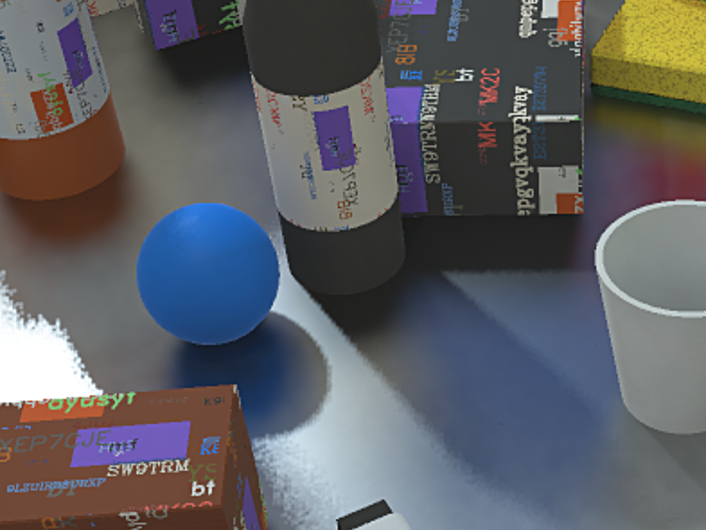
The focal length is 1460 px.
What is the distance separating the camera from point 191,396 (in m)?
0.565

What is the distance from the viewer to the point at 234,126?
2.799 ft

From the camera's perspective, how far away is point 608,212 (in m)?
0.751

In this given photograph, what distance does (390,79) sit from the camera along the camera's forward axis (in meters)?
0.763

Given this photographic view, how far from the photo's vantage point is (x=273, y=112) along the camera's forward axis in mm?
668

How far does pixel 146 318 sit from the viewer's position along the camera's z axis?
729 mm

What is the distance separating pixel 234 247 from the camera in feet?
2.194

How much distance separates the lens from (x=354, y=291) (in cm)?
72.4
